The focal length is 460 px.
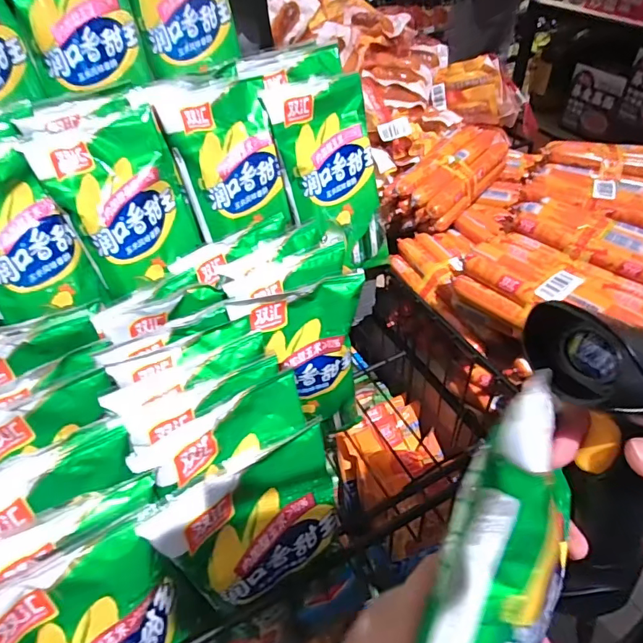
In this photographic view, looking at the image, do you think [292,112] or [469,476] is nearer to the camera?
[469,476]

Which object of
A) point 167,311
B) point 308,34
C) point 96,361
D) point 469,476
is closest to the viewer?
point 469,476

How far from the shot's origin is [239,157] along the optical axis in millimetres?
423

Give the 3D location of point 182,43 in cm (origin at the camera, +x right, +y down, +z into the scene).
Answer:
(-13.2, -26.5, 43.8)

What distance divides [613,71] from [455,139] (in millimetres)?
1563

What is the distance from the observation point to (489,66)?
686 mm

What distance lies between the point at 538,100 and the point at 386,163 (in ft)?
6.089

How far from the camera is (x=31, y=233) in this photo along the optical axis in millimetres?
367

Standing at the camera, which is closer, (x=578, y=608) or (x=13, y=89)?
(x=578, y=608)

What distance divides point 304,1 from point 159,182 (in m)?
0.433

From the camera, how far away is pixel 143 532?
23.3 centimetres

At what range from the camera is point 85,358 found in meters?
0.330

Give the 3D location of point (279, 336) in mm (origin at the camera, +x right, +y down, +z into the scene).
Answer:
(-34, 12, 376)

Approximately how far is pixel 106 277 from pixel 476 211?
421mm

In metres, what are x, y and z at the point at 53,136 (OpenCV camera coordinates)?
(-0.216, -0.149, 0.371)

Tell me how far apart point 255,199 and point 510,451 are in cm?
35.0

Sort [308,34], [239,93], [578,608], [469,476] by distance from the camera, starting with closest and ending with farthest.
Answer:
[469,476] → [578,608] → [239,93] → [308,34]

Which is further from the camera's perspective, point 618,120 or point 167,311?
point 618,120

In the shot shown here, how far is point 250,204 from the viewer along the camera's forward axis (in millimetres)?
442

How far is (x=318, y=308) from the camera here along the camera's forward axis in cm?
37.5

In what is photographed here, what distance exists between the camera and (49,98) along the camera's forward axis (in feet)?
1.339

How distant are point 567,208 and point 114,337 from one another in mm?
430

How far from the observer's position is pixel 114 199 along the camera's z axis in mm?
385
